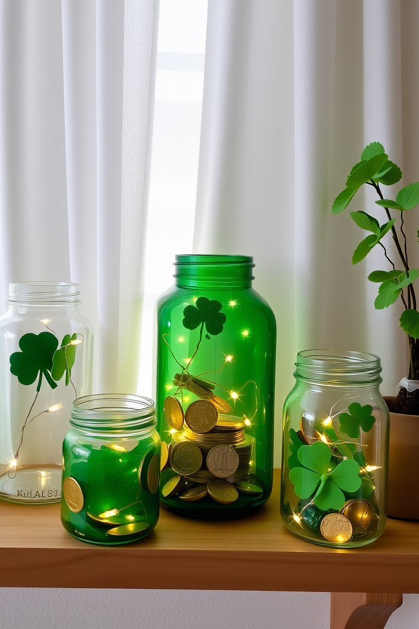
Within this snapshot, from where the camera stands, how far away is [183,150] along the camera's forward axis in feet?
2.76

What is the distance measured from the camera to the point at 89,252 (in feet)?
2.62

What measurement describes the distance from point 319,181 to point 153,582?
1.61ft

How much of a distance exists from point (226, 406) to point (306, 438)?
0.10m

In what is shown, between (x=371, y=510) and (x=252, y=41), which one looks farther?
(x=252, y=41)

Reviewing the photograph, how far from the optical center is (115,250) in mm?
788

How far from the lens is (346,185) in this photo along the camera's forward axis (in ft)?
2.50

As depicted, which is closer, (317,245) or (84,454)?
(84,454)

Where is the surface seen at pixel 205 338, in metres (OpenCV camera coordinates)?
(0.00, 0.03, 0.75)

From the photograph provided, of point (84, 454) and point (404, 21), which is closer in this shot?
point (84, 454)

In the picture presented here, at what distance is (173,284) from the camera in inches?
32.6

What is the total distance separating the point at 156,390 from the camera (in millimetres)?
810

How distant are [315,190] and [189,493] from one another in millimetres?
387

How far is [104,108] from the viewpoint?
2.54 ft

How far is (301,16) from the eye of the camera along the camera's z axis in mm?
768

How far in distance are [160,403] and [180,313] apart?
0.36 feet

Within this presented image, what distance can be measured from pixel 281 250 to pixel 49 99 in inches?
14.0

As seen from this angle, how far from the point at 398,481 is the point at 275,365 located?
0.19m

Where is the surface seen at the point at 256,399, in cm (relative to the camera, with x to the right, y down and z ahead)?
(5, 10, 75)

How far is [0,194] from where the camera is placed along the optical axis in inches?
31.0

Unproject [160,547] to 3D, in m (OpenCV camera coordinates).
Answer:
(-0.05, 0.23, 0.63)
